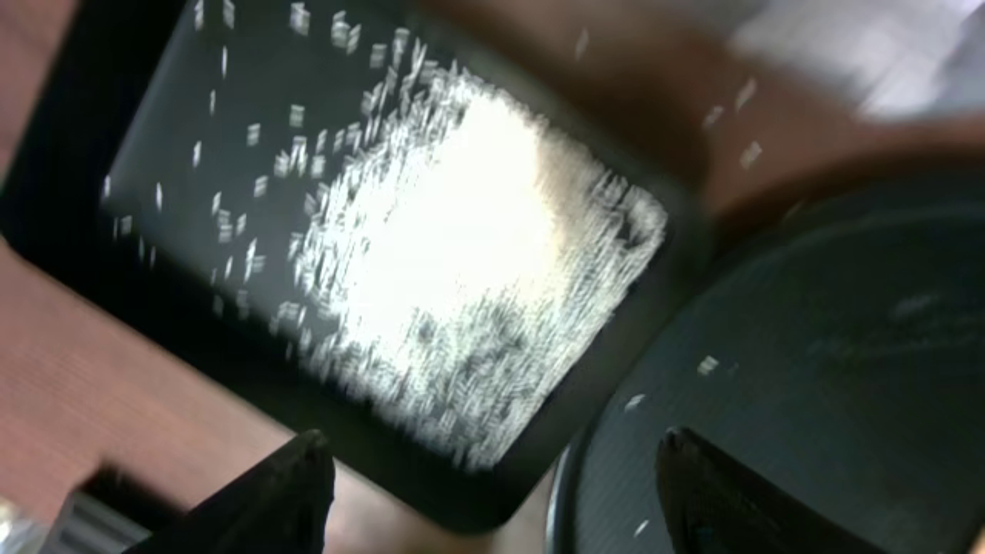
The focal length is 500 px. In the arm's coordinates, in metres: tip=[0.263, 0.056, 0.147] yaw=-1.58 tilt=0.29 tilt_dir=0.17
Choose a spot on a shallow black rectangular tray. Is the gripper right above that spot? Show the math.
Shallow black rectangular tray: at (53, 223)
Where the gripper would land: (509, 296)
Gap right in the image ≈ -0.220 m
Gap up in the image ≈ 0.034 m
Image right, in the arm's axes = (cos(yaw), sin(yaw)) = (cos(-1.58), sin(-1.58)) = (-0.009, -1.000)
Image up, in the arm's axes = (-sin(yaw), cos(yaw)) = (1.000, -0.009)
Move = gap right * image right + gap up * image up = -0.220 * (-0.009, -1.000) + 0.034 * (1.000, -0.009) = (0.036, 0.220) m
Target = tip + move = (0.263, 0.056) + (0.036, 0.220) = (0.299, 0.276) m
Length of the move = sqrt(0.036^2 + 0.220^2) = 0.223 m
Lined up (within 0.02 m)? 0.223 >= 0.02, so no
